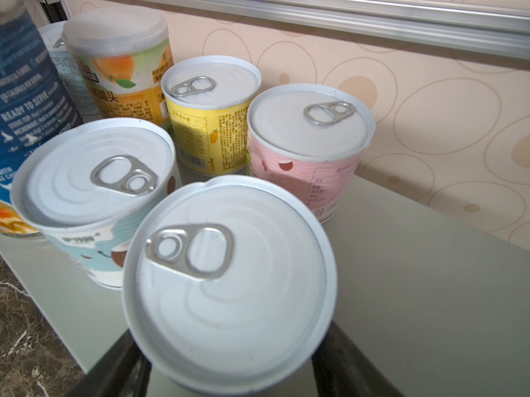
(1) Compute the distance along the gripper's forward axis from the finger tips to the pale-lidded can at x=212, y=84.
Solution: Something like 117 mm.
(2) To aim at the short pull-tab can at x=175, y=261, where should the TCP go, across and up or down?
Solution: Adjust 20 mm left and 33 mm up.
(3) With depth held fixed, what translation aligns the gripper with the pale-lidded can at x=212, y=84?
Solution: Just 13 mm left and 83 mm up.
